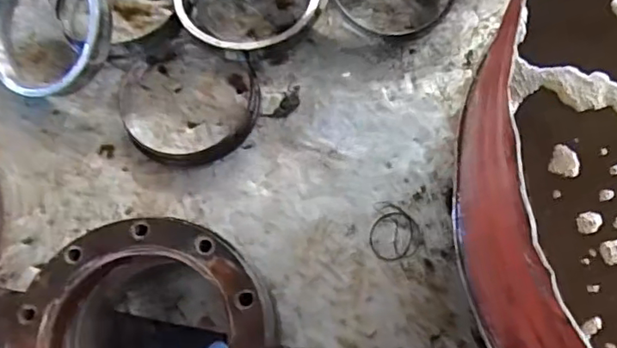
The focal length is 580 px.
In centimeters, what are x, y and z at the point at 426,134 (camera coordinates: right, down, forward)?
(14.5, -4.8, 70.1)

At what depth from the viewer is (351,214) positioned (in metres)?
0.683

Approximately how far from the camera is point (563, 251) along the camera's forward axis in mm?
344

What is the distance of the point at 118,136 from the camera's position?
75.8 centimetres

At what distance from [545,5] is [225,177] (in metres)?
0.421

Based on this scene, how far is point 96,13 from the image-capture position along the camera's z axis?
2.360 ft

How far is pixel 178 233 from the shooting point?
0.560 meters

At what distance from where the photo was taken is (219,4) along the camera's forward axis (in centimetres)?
81.3

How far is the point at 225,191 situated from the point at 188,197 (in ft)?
0.147

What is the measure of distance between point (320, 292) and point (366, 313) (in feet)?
0.191

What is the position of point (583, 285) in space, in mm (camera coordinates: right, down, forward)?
(168, 68, 334)

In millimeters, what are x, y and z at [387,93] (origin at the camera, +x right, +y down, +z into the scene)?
(100, -101, 726)

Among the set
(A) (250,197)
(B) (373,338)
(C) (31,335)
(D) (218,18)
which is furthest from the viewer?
(D) (218,18)

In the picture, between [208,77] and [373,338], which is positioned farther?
[208,77]

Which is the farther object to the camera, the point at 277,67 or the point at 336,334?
the point at 277,67

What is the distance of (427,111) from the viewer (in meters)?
0.711

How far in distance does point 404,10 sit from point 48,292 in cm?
52.9

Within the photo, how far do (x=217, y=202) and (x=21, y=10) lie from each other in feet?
1.226

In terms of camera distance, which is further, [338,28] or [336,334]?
[338,28]

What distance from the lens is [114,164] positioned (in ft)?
2.459

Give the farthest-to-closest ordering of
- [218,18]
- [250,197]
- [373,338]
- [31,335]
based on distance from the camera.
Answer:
[218,18], [250,197], [373,338], [31,335]

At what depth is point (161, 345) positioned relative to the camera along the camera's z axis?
2.191ft

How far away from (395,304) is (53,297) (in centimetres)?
34.1
